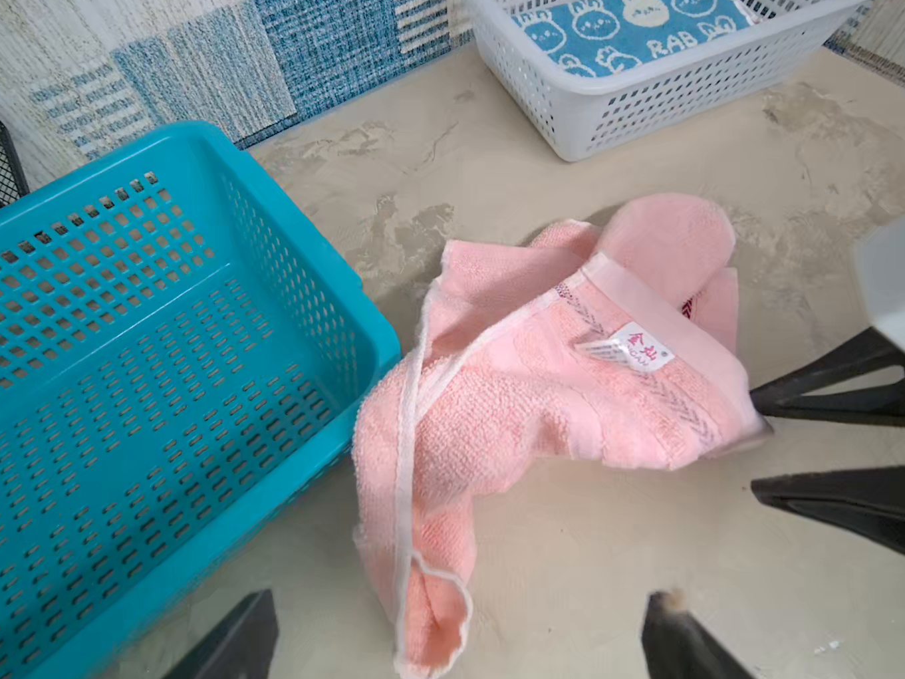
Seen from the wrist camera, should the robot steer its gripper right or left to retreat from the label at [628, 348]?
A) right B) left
B
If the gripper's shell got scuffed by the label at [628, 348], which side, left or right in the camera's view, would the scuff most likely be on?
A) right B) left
A
